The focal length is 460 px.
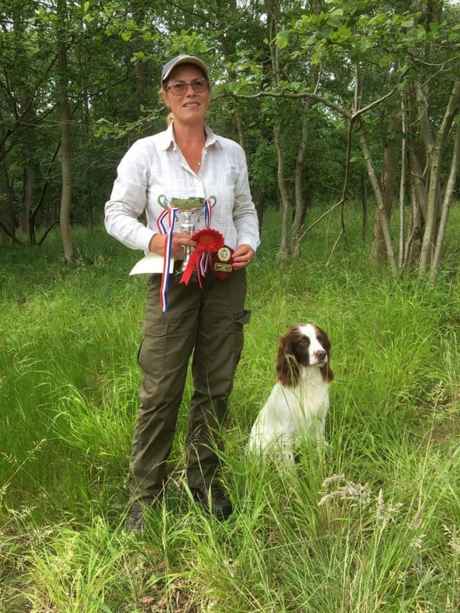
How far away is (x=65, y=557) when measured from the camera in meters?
1.77

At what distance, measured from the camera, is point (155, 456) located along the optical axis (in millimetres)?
2186

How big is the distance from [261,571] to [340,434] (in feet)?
2.45

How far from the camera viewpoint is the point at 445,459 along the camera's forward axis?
7.02 feet

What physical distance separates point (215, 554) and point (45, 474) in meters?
1.19

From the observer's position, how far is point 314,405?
254 centimetres

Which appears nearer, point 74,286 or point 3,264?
point 74,286

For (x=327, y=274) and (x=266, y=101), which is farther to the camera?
(x=327, y=274)

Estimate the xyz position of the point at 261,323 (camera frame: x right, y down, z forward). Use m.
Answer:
(0.29, 0.16, 4.23)

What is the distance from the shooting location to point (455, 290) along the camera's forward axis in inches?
168

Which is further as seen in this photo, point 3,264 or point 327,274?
point 3,264

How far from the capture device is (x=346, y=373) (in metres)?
3.26

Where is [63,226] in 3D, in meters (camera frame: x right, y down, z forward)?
(-3.40, -1.64, 9.29)

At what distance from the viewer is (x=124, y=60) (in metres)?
10.6

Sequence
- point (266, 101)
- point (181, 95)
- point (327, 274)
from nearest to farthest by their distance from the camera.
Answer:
point (181, 95) → point (266, 101) → point (327, 274)

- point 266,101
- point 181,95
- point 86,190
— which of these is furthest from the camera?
point 86,190

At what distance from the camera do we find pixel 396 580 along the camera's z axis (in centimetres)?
160

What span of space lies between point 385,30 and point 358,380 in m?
2.41

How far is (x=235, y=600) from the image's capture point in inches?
66.0

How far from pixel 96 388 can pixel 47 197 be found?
1720 cm

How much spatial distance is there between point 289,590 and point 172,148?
1.88 meters

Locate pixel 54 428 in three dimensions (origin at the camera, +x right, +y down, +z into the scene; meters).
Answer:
(-1.08, 0.75, 2.81)

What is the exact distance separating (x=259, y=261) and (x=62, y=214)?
4.50 metres
